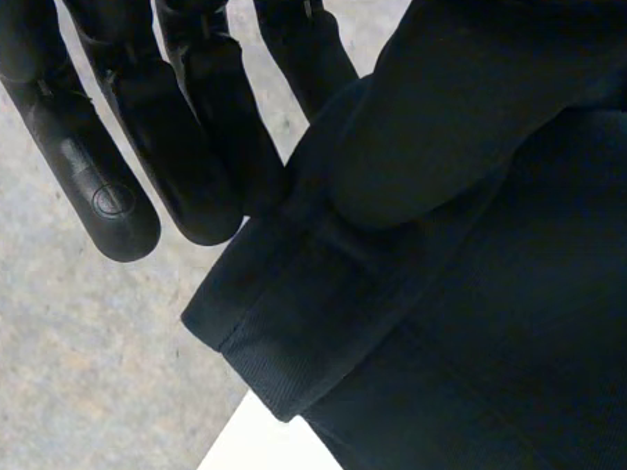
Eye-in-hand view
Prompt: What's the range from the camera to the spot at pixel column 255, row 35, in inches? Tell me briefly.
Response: Somewhere near 26.5 in.

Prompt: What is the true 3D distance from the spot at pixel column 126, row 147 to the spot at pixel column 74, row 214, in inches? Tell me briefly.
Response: About 3.9 in, straight-line.

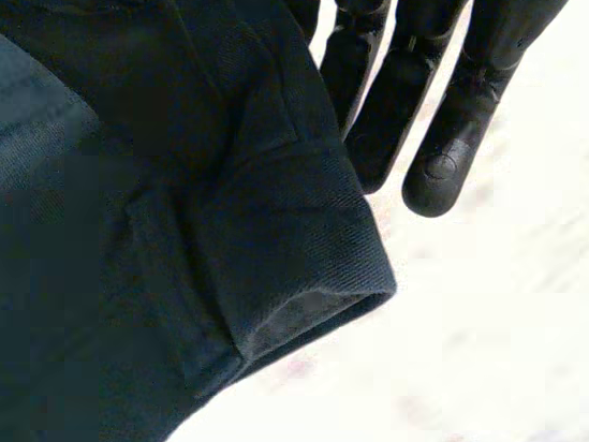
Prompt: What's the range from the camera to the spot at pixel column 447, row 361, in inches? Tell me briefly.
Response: Somewhere near 20.0 in.

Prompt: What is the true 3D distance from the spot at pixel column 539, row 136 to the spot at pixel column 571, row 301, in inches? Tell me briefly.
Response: About 7.6 in, straight-line.

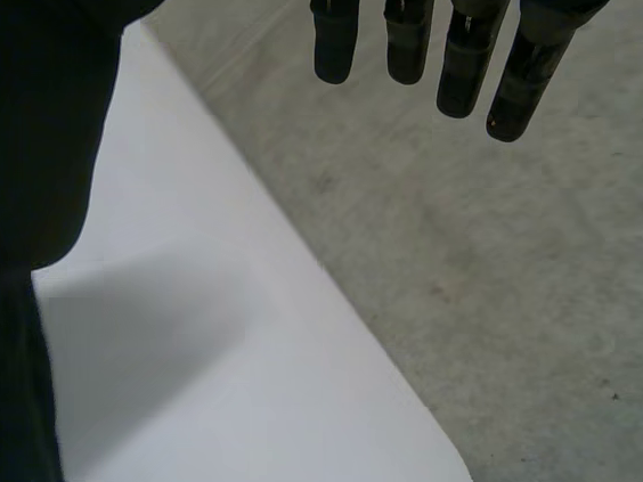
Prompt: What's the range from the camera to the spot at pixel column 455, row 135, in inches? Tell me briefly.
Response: Somewhere near 21.6 in.

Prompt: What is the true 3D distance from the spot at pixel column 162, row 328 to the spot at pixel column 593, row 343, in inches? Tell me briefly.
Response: About 20.2 in, straight-line.

